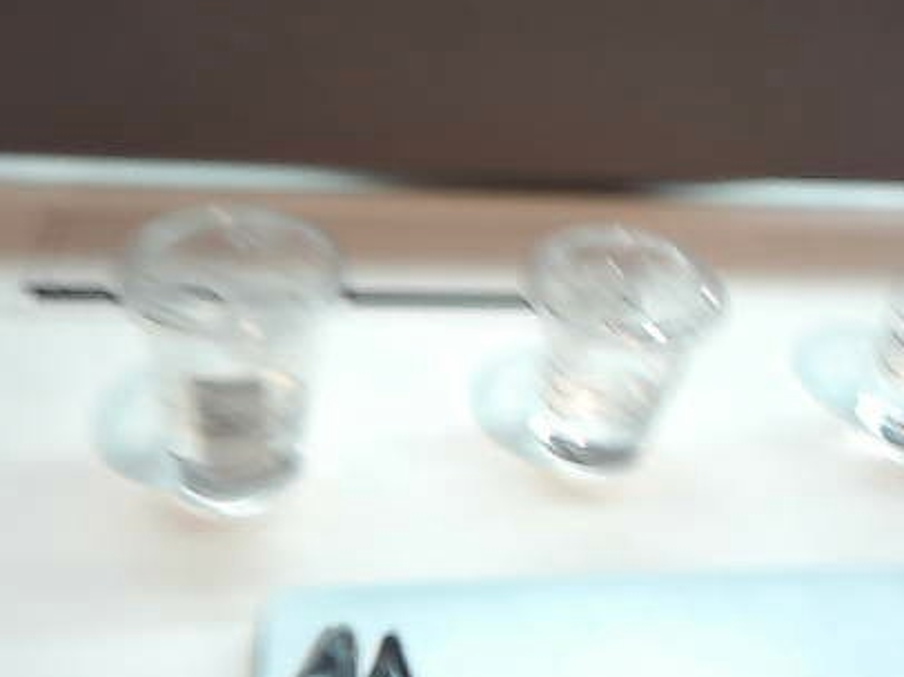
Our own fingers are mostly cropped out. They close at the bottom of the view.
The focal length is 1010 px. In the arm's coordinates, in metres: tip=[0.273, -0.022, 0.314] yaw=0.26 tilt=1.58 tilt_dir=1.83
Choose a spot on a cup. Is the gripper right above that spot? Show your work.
Cup: pixel (230, 286)
Spot straight below the gripper: below the picture
Gap right in the picture ≈ -0.083 m
Gap up in the picture ≈ 0.310 m
Picture right, in the arm's axes = (cos(yaw), sin(yaw)) = (cos(0.26), sin(0.26)) = (0.966, 0.257)
Picture up, in the arm's axes = (-sin(yaw), cos(yaw)) = (-0.257, 0.966)
Move = gap right × picture right + gap up × picture up = -0.083 × (0.966, 0.257) + 0.310 × (-0.257, 0.966) = (-0.160, 0.278) m
Goal = tip + move = (0.273, -0.022) + (-0.160, 0.278) = (0.113, 0.256) m
Length of the move = √((-0.160)² + 0.278²) = 0.321 m
Lined up (within 0.02 m)? 0.321 ≥ 0.02, so no
